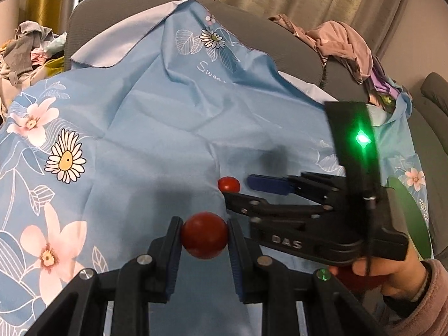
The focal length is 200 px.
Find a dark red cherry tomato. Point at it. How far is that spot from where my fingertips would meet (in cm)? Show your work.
Where the fingertips would meet: pixel (207, 225), depth ≈ 13.1 cm
Dark red cherry tomato: pixel (205, 235), depth ≈ 10.2 cm
Ahead = object depth − fingertip depth = 10.2 − 13.1 = -2.9 cm
Right of the fingertips ≈ -0.1 cm
Down from the fingertips ≈ -0.1 cm
Straight-line distance = √(ahead² + right² + down²) = √((-2.9)² + (-0.1)² + (-0.1)²) = 2.9 cm
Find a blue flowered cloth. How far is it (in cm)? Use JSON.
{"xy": [143, 131], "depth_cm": 22.2}
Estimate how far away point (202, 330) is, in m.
0.123
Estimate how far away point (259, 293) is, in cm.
6.5
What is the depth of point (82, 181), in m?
0.175
